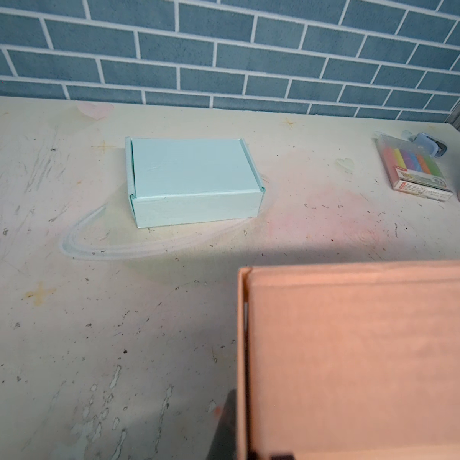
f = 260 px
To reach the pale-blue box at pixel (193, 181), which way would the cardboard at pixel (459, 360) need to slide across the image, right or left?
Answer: left
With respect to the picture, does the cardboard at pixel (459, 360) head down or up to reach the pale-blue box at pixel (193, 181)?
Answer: up
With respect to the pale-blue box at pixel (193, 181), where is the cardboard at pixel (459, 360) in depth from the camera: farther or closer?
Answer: closer
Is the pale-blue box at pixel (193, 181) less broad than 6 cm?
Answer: No.
